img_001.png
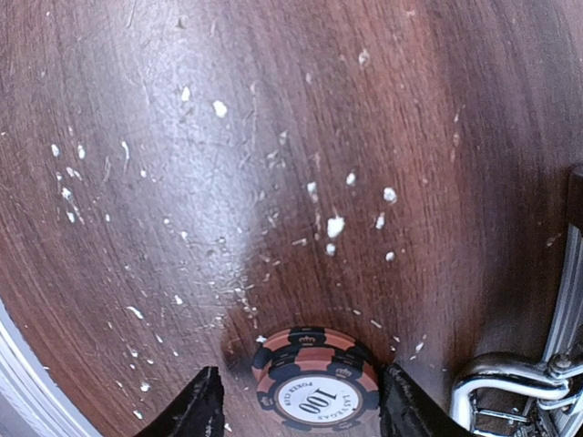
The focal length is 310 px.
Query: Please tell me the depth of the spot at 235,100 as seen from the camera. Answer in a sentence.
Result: In this image, the depth of the spot at 235,100 is roughly 6.8cm.
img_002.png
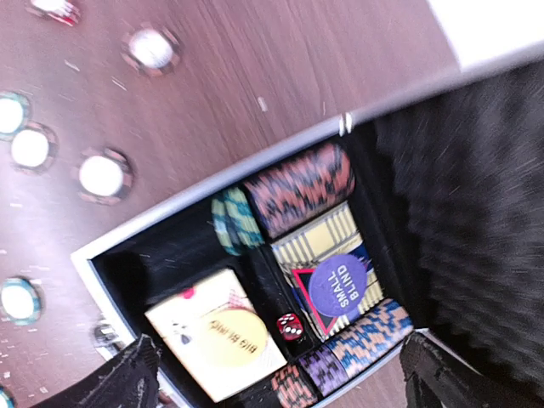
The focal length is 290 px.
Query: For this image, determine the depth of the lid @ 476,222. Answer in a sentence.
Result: The depth at the lid @ 476,222 is 13.1cm.
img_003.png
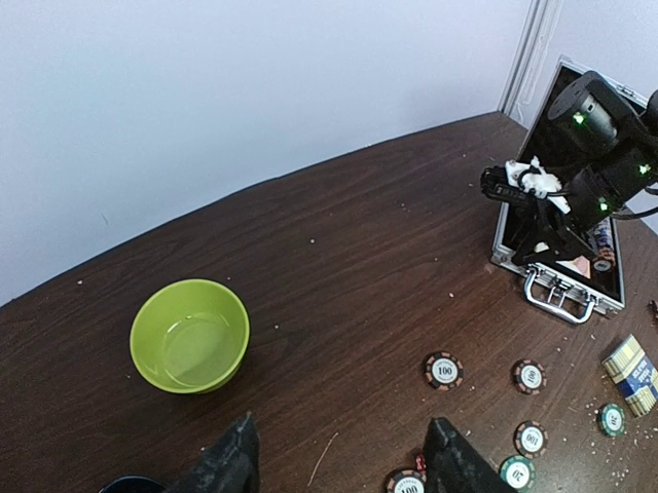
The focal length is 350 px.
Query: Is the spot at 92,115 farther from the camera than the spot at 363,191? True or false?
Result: False
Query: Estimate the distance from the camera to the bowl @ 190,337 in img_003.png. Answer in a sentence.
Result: Seen from the camera, the bowl @ 190,337 in img_003.png lies at a depth of 31.9cm.
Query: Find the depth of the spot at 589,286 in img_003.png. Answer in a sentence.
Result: The spot at 589,286 in img_003.png lies at roughly 36.7cm from the camera.
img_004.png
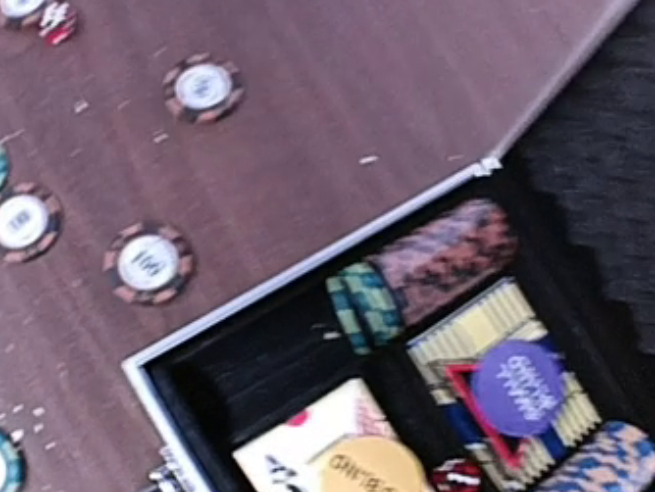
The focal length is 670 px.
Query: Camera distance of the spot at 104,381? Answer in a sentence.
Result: The spot at 104,381 appears at a camera distance of 29.7cm.
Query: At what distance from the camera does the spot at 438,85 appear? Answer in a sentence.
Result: Judging by eye, the spot at 438,85 is 39.6cm from the camera.
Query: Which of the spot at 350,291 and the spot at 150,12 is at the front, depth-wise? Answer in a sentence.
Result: Between the spot at 150,12 and the spot at 350,291, the nearer to the camera turns out to be the spot at 350,291.
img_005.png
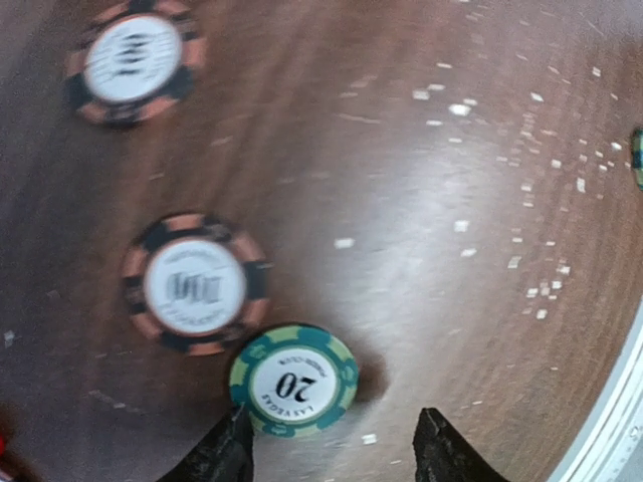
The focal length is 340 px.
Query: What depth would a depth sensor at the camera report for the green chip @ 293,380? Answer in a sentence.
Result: The camera sees the green chip @ 293,380 at a depth of 9.6cm.
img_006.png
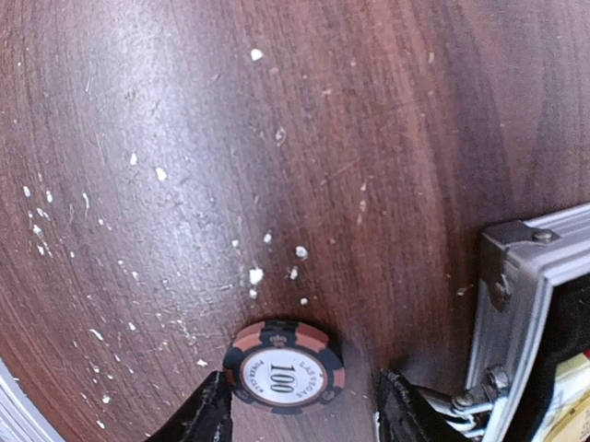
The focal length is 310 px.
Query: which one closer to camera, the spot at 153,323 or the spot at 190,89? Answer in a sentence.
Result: Of the spot at 153,323 and the spot at 190,89, the camera is closer to the spot at 190,89.
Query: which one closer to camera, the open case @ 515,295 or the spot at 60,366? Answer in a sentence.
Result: The open case @ 515,295 and the spot at 60,366 differ in depth, and the closer of them is the open case @ 515,295.
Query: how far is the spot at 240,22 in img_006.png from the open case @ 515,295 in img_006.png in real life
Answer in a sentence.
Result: distance from the open case @ 515,295 in img_006.png to the spot at 240,22 in img_006.png is roughly 9.9cm
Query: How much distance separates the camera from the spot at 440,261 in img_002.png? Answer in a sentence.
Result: The distance from the camera to the spot at 440,261 in img_002.png is 18.5cm.
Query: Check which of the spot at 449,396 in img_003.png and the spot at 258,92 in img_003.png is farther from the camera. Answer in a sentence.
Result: Measured from the camera, the farther of the spot at 449,396 in img_003.png and the spot at 258,92 in img_003.png is the spot at 258,92 in img_003.png.
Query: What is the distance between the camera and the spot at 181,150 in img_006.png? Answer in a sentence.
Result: The z-distance from the camera to the spot at 181,150 in img_006.png is 8.0cm.
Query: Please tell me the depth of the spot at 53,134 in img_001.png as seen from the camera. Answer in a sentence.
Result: The distance between the lens and the spot at 53,134 in img_001.png is 7.7cm.
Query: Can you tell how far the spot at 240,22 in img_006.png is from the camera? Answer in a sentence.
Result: The distance from the camera to the spot at 240,22 in img_006.png is 6.9cm.
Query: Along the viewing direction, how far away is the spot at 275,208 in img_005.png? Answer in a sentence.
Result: The camera's distance to the spot at 275,208 in img_005.png comes out to 9.3cm.
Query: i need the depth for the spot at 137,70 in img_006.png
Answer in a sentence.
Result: The camera is separated from the spot at 137,70 in img_006.png by 7.3cm.
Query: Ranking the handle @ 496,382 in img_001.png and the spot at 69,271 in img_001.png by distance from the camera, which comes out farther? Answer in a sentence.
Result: Between the handle @ 496,382 in img_001.png and the spot at 69,271 in img_001.png, the more distant from the lens is the spot at 69,271 in img_001.png.
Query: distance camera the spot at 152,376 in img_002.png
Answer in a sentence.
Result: The spot at 152,376 in img_002.png has a depth from the camera of 8.4cm.
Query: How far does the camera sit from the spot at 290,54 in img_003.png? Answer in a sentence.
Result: Measured from the camera, the spot at 290,54 in img_003.png is 38.7cm away.
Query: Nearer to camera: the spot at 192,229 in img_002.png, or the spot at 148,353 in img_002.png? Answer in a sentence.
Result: Of the two, the spot at 192,229 in img_002.png and the spot at 148,353 in img_002.png, the one nearest the camera is the spot at 148,353 in img_002.png.
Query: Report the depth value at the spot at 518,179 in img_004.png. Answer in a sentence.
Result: The image puts the spot at 518,179 in img_004.png at a depth of 33.2cm.
